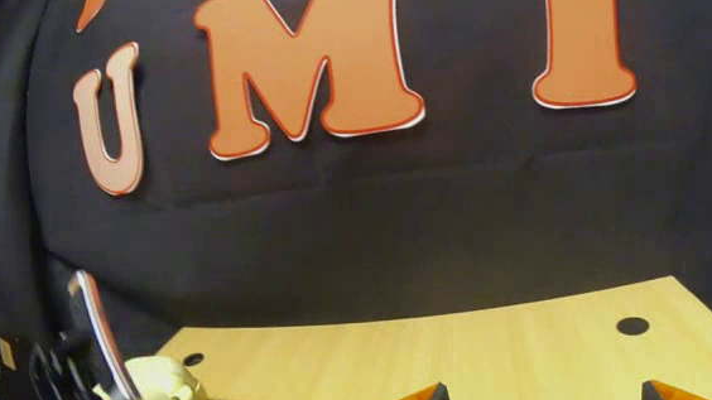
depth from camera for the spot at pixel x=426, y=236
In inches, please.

24.6 in

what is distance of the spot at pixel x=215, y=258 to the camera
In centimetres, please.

74.1 cm

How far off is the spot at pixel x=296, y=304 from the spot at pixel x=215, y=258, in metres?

0.183 m

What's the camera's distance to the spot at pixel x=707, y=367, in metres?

0.327 m

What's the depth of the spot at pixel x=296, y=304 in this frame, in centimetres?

74.1 cm

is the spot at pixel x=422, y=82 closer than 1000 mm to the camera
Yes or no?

Yes

